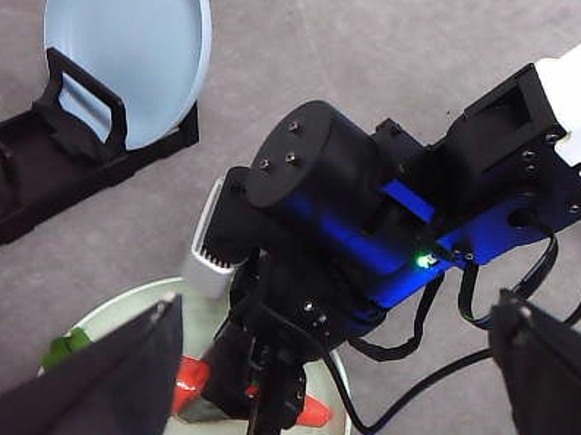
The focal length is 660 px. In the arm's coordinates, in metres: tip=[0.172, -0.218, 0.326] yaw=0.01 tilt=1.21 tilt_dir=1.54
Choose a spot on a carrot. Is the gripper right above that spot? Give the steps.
Carrot: at (195, 381)
Spot straight below the gripper: below the image
Offset right in the image ≈ -0.061 m
Offset up in the image ≈ 0.141 m
Image right, in the arm's axes = (cos(yaw), sin(yaw)) = (cos(0.01), sin(0.01)) = (1.000, 0.010)
Image up, in the arm's axes = (-sin(yaw), cos(yaw)) = (-0.010, 1.000)
Move = offset right * image right + offset up * image up = -0.061 * (1.000, 0.010) + 0.141 * (-0.010, 1.000) = (-0.062, 0.140) m
New position = tip + move = (0.172, -0.218) + (-0.062, 0.140) = (0.110, -0.078) m
Distance to move = sqrt((-0.062)^2 + 0.140^2) = 0.153 m
Lined up (within 0.02 m)? 0.153 >= 0.02, so no
